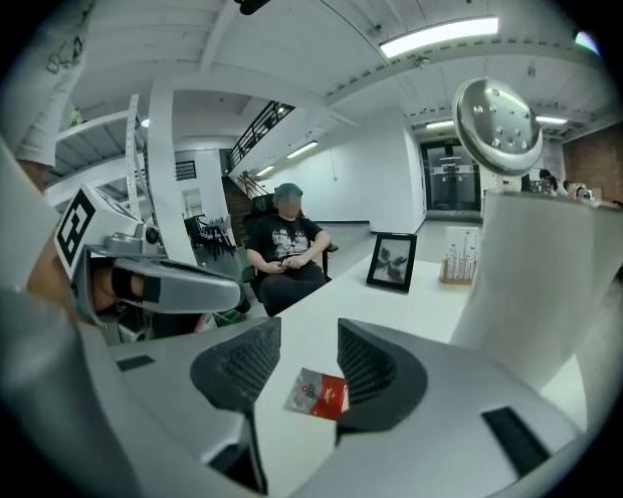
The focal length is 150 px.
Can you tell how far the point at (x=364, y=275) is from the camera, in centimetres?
44.6 centimetres
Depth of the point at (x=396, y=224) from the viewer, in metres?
3.154 metres
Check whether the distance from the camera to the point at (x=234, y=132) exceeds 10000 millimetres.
nope
